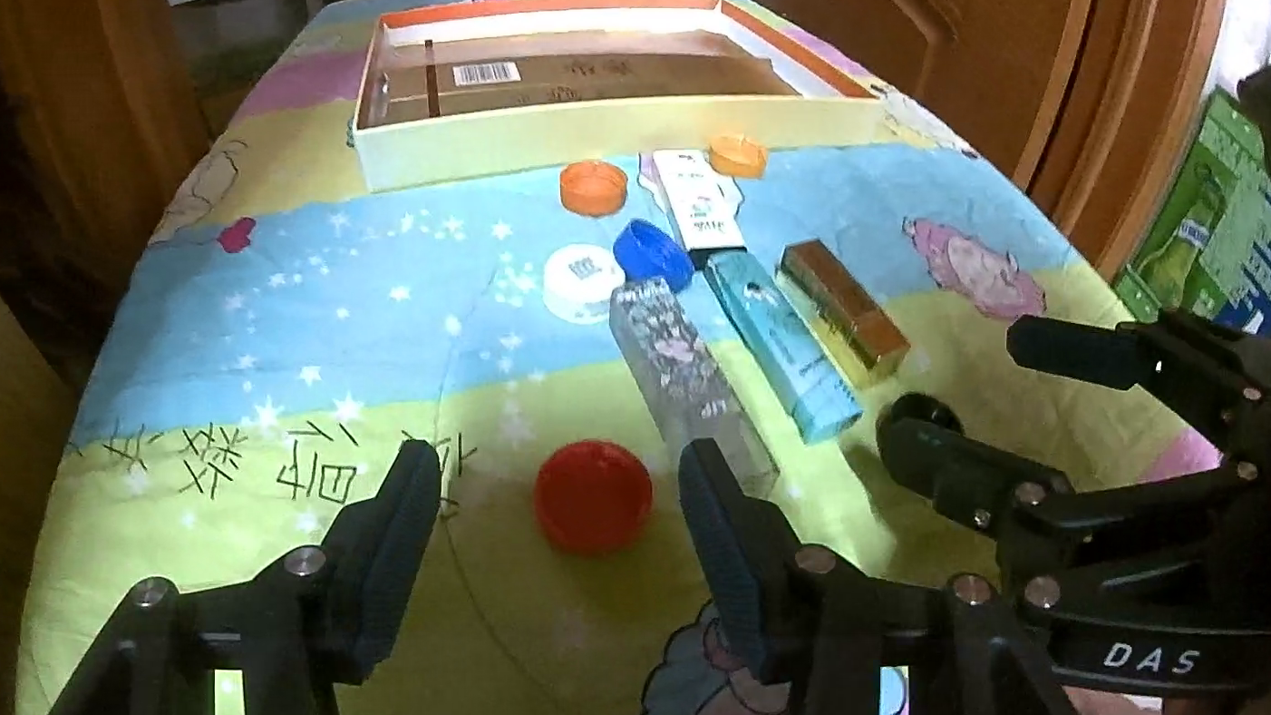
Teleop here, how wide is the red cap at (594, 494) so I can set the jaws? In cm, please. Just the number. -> 3.2
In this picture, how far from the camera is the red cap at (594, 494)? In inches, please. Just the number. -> 5.5
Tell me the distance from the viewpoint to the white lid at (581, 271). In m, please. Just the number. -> 0.197
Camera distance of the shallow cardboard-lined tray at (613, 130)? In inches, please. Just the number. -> 10.2
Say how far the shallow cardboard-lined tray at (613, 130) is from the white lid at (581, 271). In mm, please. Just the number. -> 97
